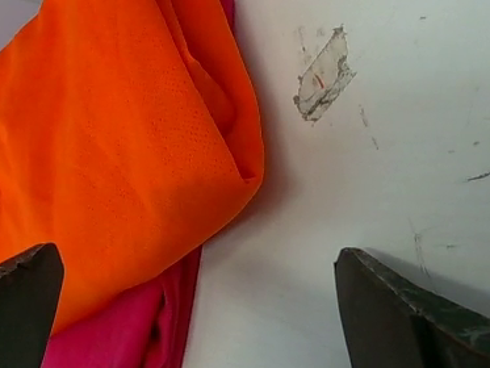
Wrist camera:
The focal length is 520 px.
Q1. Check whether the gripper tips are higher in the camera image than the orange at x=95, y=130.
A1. No.

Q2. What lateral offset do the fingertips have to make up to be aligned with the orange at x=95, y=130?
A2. 0.043 m left, more or less.

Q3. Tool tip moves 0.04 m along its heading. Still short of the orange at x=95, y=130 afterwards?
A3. yes

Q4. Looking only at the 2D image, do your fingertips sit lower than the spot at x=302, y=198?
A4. Yes.

